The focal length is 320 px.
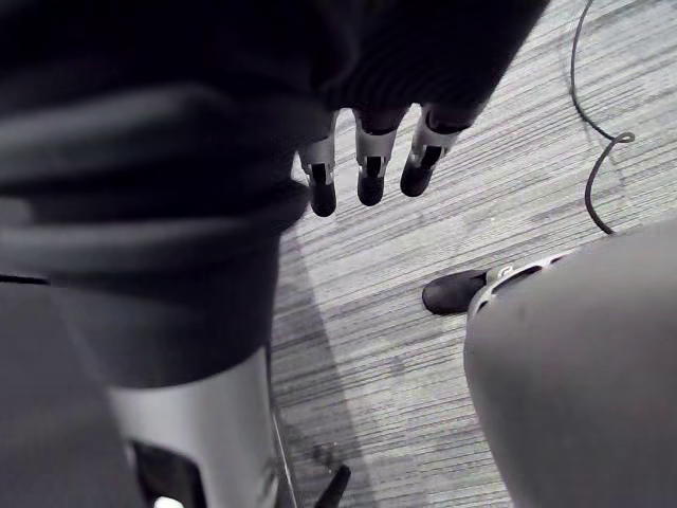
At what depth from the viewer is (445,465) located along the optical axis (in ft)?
1.86

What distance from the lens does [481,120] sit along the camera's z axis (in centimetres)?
61.7

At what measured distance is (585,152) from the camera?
21.67 inches

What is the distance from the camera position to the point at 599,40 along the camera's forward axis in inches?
22.11

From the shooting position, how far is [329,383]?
66.3 cm

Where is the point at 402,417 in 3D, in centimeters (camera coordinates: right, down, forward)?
(13.6, 28.5, 60.3)

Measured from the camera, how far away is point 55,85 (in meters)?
0.04

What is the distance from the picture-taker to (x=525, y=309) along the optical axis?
145 millimetres

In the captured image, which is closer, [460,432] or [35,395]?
[35,395]

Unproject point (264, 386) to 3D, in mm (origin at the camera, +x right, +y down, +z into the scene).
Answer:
(-16, 30, 80)

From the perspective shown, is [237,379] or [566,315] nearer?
[237,379]

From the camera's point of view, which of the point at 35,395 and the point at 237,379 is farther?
the point at 35,395

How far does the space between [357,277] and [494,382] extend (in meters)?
0.52

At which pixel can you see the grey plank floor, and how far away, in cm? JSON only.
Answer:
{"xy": [477, 243], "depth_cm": 59.3}

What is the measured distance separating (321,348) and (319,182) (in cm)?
56.7

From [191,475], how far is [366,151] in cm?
14.8

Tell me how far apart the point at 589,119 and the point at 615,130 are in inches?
1.74

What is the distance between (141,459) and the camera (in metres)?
0.07
